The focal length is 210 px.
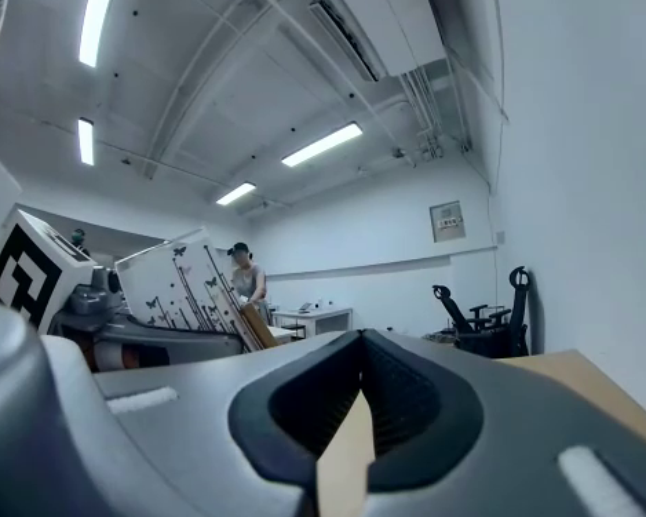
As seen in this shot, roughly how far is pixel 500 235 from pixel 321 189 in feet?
10.161

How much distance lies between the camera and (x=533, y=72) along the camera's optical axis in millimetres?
314

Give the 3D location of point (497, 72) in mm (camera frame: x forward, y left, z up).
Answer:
(581, -887, 968)

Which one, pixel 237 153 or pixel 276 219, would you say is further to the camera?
pixel 276 219

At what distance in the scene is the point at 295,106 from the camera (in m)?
2.234

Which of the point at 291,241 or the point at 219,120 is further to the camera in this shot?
the point at 291,241

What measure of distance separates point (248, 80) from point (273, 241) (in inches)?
133.24

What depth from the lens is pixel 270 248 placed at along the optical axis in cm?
486.5

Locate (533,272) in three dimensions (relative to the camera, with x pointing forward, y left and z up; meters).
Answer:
(0.988, -1.405, -0.152)

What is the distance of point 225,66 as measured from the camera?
1542 millimetres

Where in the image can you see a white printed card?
(175, 284)

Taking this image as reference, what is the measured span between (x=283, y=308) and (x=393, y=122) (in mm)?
4073

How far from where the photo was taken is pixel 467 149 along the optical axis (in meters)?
2.218

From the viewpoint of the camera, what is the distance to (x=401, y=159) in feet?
9.143

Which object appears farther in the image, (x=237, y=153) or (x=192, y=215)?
(x=192, y=215)

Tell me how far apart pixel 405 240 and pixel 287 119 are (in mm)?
2398

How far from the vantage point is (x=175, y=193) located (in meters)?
4.026

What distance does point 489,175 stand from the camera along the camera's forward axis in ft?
6.093
